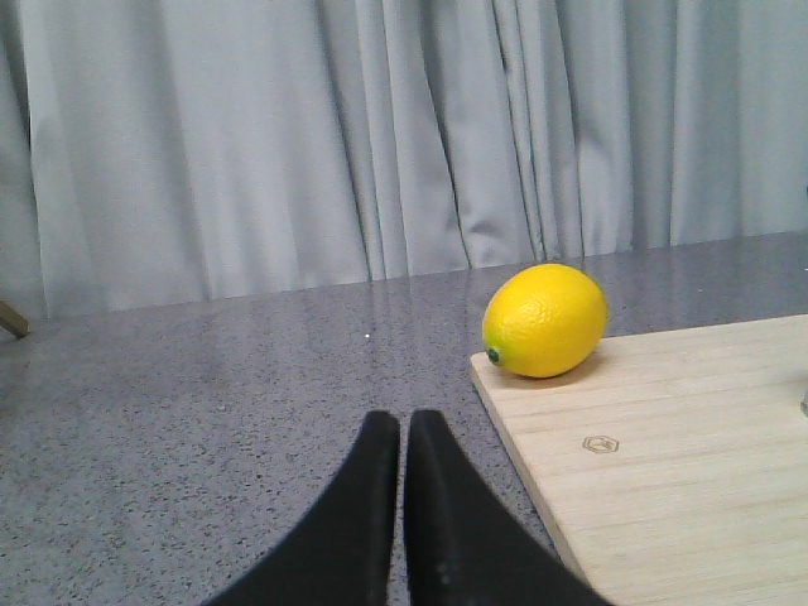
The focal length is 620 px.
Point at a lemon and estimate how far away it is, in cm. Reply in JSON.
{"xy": [546, 321], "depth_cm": 35.8}
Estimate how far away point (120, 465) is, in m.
0.372
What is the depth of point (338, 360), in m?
0.501
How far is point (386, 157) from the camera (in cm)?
71.1
